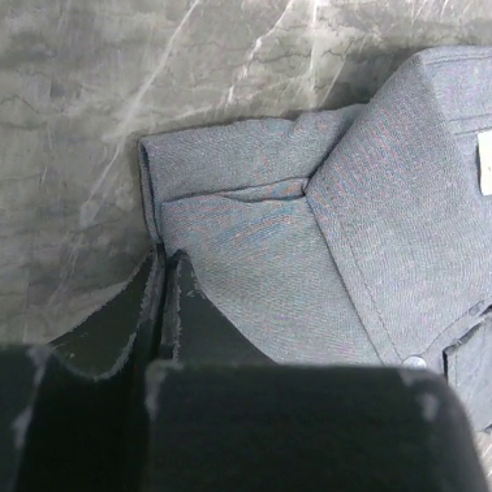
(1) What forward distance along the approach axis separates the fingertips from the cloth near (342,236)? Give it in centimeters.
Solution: 1.7 centimeters.
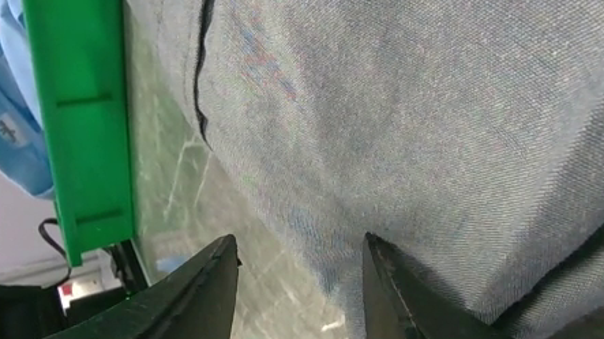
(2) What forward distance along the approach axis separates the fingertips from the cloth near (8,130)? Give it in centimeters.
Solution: 26.1 centimeters.
